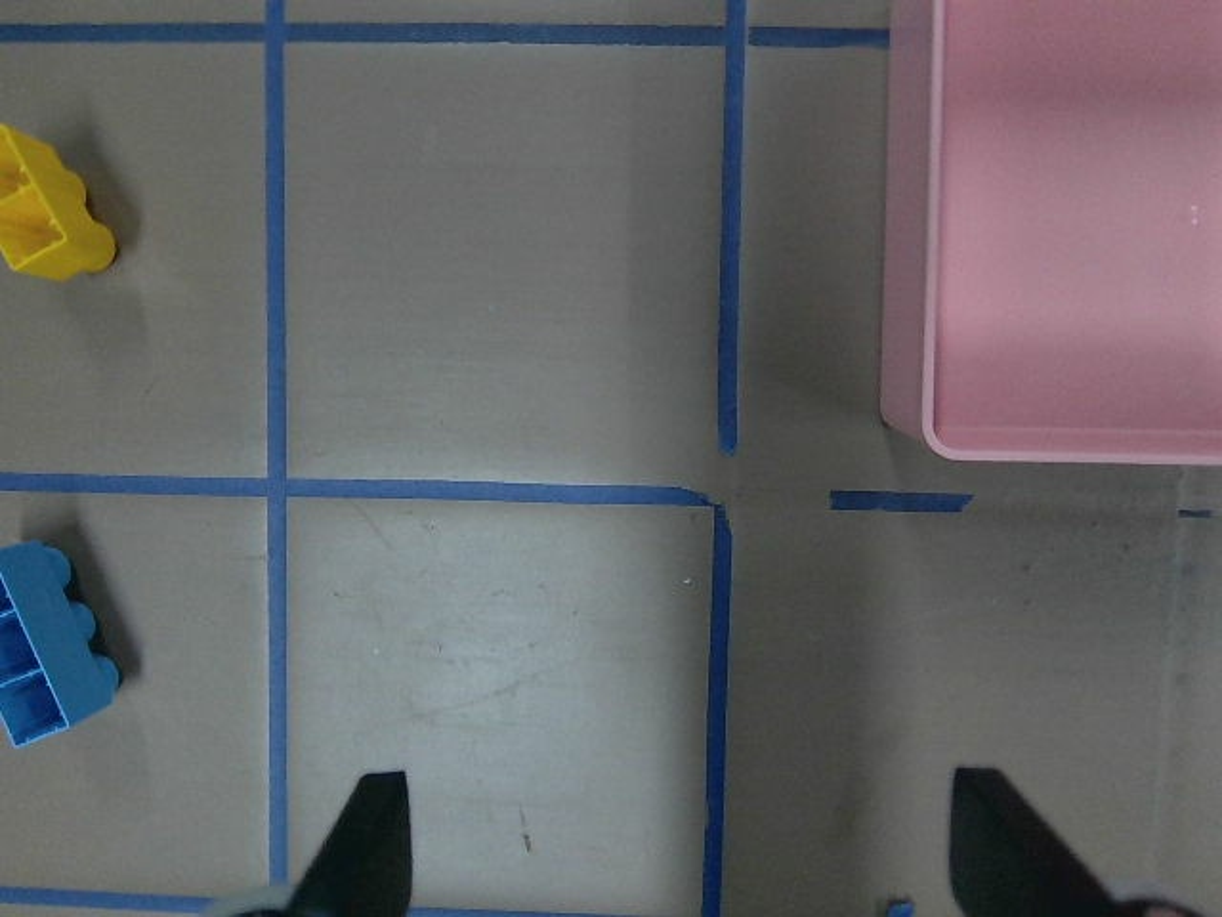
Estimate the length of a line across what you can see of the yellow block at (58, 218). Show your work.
Real span: about 5.9 cm
Opposite edges: (58, 157), (58, 279)
Apparent span = 279 - 157 = 122 px
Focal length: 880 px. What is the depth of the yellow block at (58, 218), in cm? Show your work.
Distance = focal length * real span / apparent span = 880 * 5.9 / 122 = 42.6 cm
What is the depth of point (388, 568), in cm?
45.4
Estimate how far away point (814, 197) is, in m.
0.420
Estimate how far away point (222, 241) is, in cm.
43.7
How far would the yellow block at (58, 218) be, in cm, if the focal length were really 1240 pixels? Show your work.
Distance = focal length * real span / apparent span = 1240 * 5.9 / 122 = 60.0 cm
